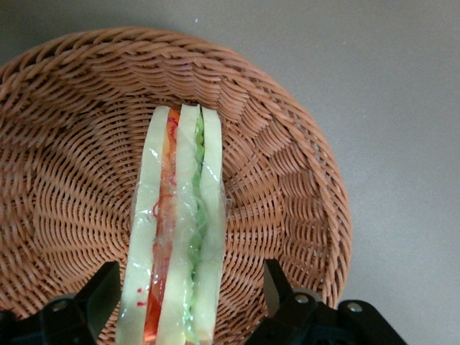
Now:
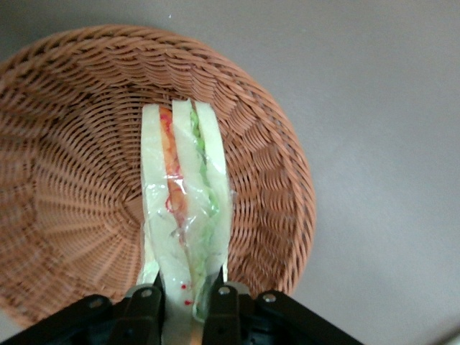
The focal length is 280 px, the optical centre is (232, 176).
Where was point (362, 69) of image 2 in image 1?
[406, 89]
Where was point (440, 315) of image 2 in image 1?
out of view
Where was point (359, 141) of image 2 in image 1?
[396, 168]
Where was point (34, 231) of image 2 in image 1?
[31, 249]
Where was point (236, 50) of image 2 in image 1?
[268, 62]
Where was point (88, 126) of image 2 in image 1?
[98, 137]
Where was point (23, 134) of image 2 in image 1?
[25, 143]
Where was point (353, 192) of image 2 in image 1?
[385, 224]
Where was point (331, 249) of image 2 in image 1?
[357, 283]
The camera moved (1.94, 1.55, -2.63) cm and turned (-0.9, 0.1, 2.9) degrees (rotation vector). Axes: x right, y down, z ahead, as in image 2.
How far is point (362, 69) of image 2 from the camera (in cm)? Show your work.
In image 1: (406, 89)
Lens distortion: small
Corrected for the turn = (406, 89) rotated by (0.9, -0.1, -2.9) degrees = (401, 76)
Parallax in x = 401 - 362 = 39 px
Pixels from centre = 401 - 232 = 169 px
Depth = (focal length · move right - pixels from centre · move ahead) / parallax = (280 · 1.94 - 169 · (-2.63)) / 39 = (543.2 - (-444.47)) / 39 = 987.67 / 39 = 25.3 cm
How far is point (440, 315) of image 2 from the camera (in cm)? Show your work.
In image 1: out of view, so can't triangulate
Depth by eye ≈ 31.2 cm
